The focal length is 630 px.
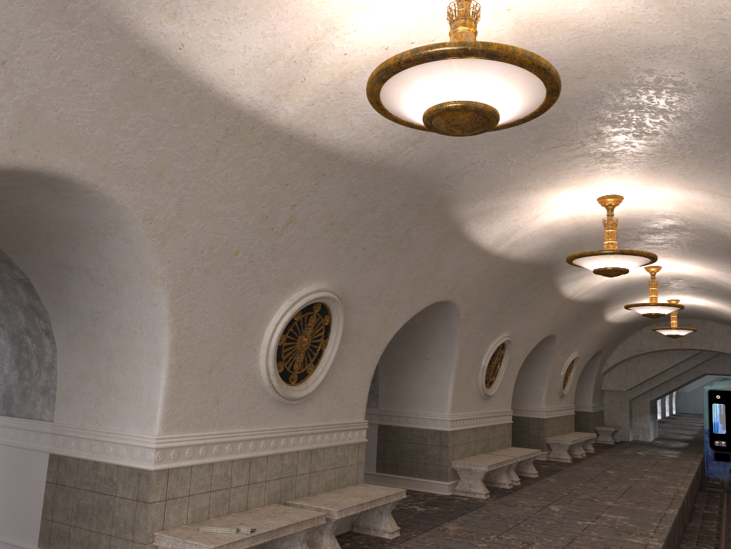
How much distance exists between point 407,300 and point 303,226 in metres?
2.63

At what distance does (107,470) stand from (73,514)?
0.53m

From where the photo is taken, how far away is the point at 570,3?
3714 mm

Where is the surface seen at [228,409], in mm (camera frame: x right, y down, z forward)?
(-1216, 1203, 5629)

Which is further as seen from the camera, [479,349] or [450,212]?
[479,349]

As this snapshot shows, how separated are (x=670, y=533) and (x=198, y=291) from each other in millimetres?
7070

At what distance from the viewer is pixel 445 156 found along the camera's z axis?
5.79 metres

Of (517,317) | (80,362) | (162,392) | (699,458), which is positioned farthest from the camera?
(699,458)

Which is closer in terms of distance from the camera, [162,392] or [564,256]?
[162,392]

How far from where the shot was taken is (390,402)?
1061 centimetres

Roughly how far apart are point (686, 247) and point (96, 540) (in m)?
8.84

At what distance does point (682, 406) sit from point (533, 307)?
48.4m

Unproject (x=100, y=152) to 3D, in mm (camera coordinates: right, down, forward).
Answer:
(-1593, -731, 3803)

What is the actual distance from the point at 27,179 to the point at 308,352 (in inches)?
144

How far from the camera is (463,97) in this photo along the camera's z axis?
10.2 feet

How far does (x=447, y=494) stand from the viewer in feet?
32.3

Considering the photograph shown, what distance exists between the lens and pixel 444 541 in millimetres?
7035

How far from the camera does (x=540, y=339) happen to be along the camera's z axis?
13341 mm

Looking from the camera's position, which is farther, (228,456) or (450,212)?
(450,212)

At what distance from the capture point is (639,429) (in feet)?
72.9

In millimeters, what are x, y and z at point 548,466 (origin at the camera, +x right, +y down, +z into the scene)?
(4027, 4215, 13923)

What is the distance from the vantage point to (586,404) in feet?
66.8

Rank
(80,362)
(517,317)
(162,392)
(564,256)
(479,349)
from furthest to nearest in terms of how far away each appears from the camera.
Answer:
1. (517,317)
2. (479,349)
3. (564,256)
4. (80,362)
5. (162,392)
